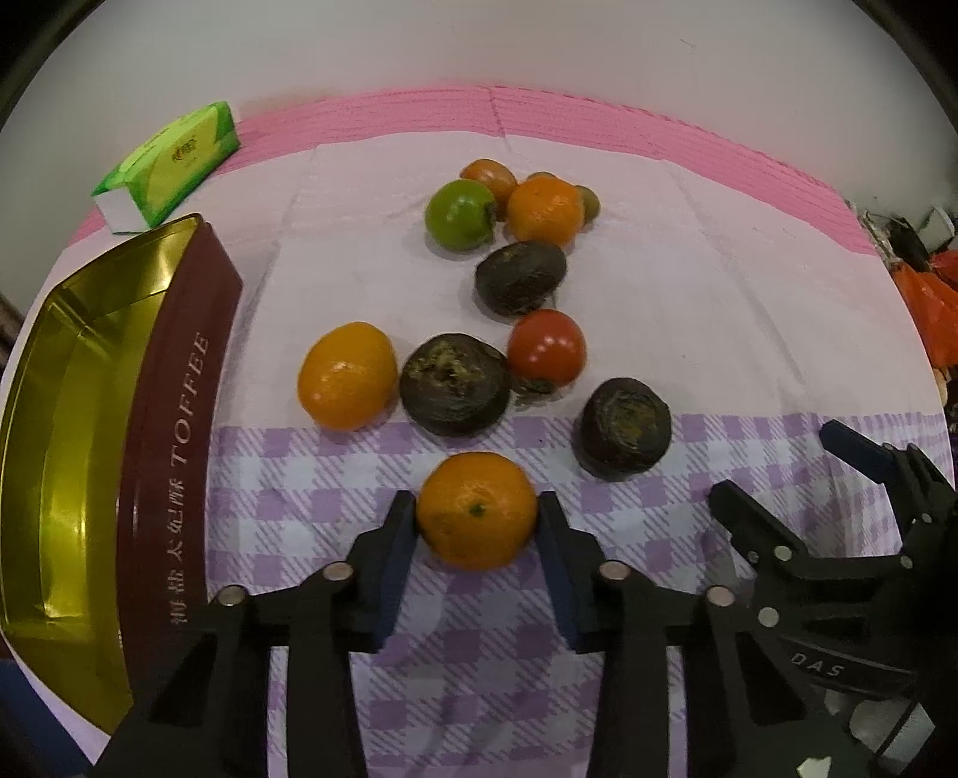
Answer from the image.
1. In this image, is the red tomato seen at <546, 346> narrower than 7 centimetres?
yes
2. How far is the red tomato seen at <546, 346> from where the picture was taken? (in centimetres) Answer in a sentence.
In this image, the depth of the red tomato seen at <546, 346> is roughly 12.8 centimetres.
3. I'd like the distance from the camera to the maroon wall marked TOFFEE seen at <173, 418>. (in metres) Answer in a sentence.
The z-distance from the camera to the maroon wall marked TOFFEE seen at <173, 418> is 0.105 metres.
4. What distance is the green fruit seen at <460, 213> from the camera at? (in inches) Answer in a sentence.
The green fruit seen at <460, 213> appears at a camera distance of 6.0 inches.
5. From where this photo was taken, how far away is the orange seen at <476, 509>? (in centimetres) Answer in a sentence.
The camera is separated from the orange seen at <476, 509> by 10.2 centimetres.
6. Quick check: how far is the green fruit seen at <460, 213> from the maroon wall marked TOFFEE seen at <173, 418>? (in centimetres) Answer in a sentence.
The green fruit seen at <460, 213> and the maroon wall marked TOFFEE seen at <173, 418> sit about 14.9 centimetres from each other.
